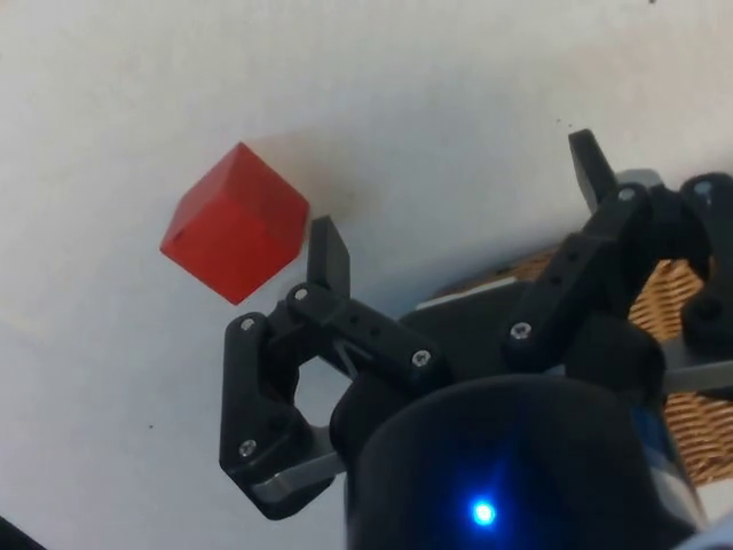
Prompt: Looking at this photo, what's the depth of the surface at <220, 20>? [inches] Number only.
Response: 12.4

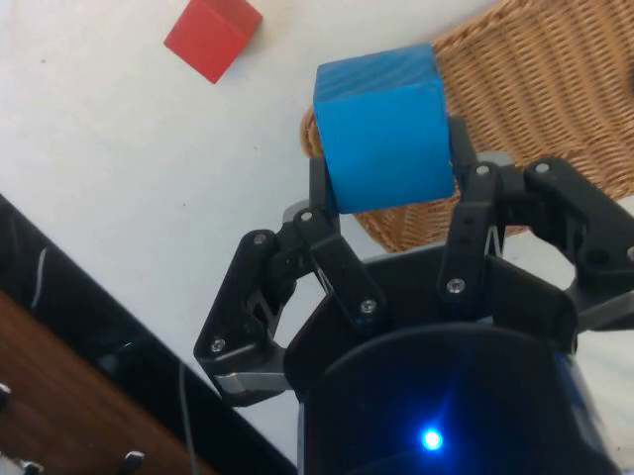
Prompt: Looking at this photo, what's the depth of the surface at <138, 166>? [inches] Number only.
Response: 23.9

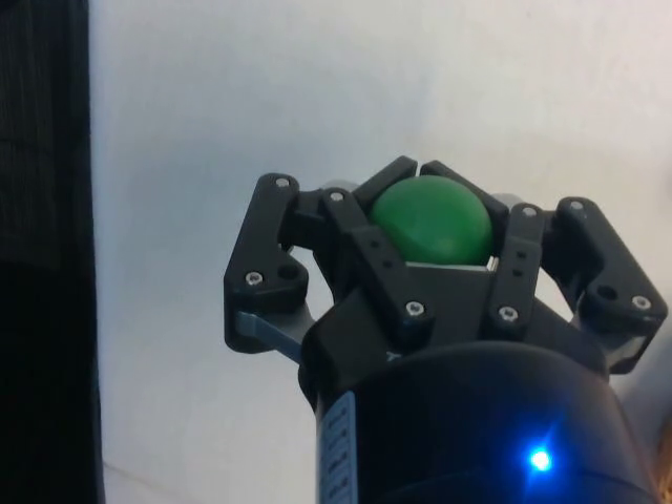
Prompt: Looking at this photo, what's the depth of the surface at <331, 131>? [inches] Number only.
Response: 13.0

